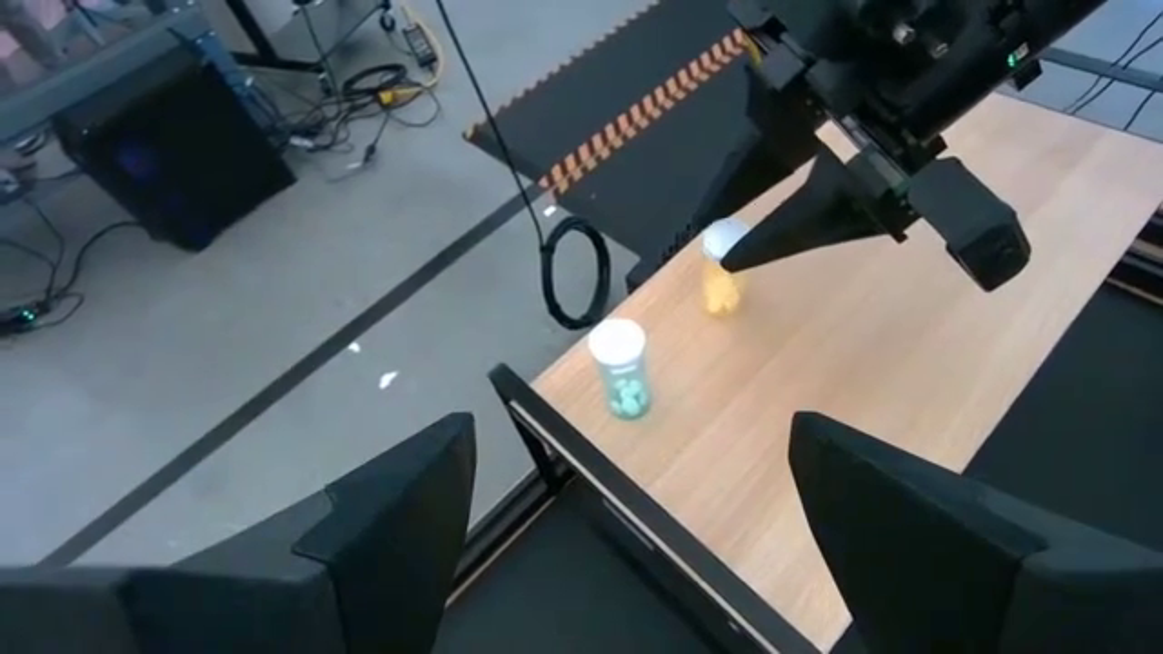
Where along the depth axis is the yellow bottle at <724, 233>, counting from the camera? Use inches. 11.5
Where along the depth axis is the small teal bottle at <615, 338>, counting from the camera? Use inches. 10.8
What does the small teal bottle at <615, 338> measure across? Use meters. 0.022
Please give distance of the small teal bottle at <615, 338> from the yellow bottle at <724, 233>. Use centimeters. 7.7
